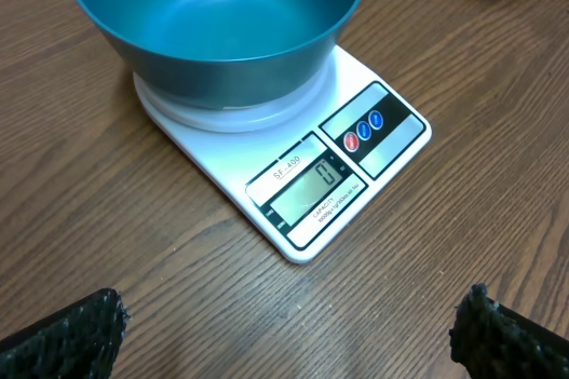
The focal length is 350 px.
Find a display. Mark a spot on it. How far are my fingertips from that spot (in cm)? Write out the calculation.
Where the fingertips would meet: pixel (292, 310), depth ~ 9.5 cm
Display: pixel (317, 180), depth ~ 23.5 cm
Ahead = object depth - fingertip depth = 23.5 - 9.5 = 14.0 cm
Right of the fingertips ~ 1.5 cm
Down from the fingertips ~ -3.7 cm
Total distance = sqrt(ahead**2 + right**2 + down**2) = sqrt(14.0**2 + 1.5**2 + (-3.7)**2) = 14.6 cm
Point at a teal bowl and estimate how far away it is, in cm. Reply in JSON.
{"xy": [226, 48], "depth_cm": 25.1}
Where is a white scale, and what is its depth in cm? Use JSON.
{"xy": [302, 153], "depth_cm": 24.0}
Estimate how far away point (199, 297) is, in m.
0.213
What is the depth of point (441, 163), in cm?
27.1
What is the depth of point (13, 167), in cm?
24.1
